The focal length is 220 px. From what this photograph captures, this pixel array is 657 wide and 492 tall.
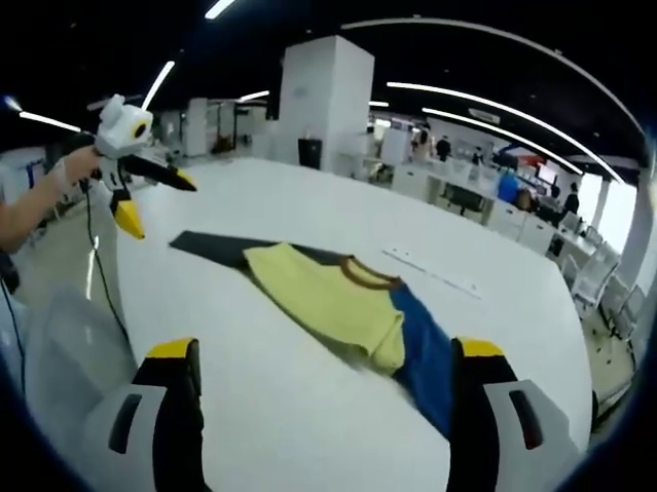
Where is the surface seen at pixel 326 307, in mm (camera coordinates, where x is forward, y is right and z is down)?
(358, -3, 104)

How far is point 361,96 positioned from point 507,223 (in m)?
2.735

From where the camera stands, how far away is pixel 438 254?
56.6 cm

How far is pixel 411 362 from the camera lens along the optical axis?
0.878 ft

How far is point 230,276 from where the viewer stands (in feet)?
1.316

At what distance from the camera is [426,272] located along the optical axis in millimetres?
483

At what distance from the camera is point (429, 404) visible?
0.682 feet

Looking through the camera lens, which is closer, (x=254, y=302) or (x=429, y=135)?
(x=254, y=302)

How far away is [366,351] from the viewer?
0.286 m

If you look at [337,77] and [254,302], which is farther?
[337,77]

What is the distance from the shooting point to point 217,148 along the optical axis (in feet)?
20.663

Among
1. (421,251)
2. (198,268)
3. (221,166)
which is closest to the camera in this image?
(198,268)

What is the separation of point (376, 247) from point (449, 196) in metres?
2.939

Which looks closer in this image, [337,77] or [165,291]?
[165,291]

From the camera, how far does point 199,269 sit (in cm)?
40.3

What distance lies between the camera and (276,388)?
224 mm

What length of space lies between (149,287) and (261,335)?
0.271m

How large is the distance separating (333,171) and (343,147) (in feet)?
1.243

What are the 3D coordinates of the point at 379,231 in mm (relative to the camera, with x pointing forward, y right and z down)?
(648, 156, -44)

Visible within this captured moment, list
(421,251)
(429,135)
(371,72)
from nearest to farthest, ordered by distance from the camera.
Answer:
1. (421,251)
2. (371,72)
3. (429,135)

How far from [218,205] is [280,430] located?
736 millimetres

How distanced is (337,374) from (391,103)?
8230mm

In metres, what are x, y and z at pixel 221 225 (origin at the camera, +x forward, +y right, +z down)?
(0.584, -0.313, -0.061)
